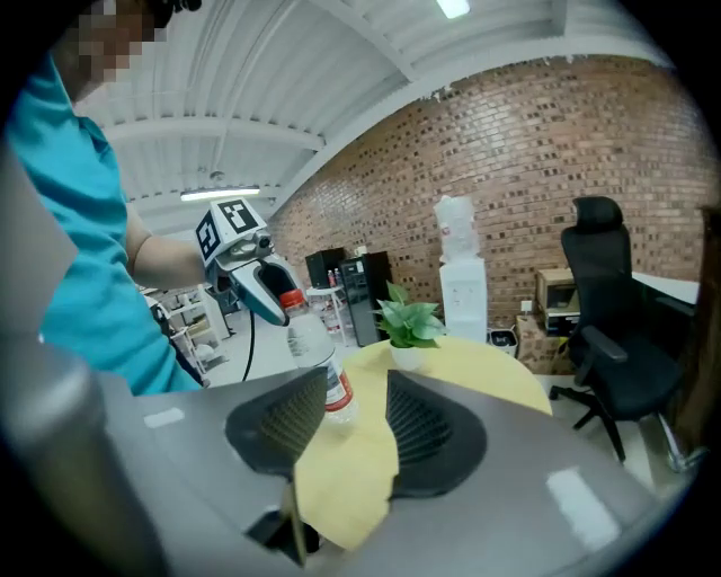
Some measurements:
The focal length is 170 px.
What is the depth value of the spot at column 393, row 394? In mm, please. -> Maybe 90mm.
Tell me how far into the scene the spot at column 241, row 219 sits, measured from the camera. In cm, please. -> 20cm or so.
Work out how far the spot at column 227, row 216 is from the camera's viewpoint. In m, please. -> Approximately 0.18m.
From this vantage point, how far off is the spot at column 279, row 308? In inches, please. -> Estimated at 8in.
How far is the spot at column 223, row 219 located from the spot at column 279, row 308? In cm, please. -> Looks like 14cm.
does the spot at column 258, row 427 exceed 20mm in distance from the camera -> Yes.
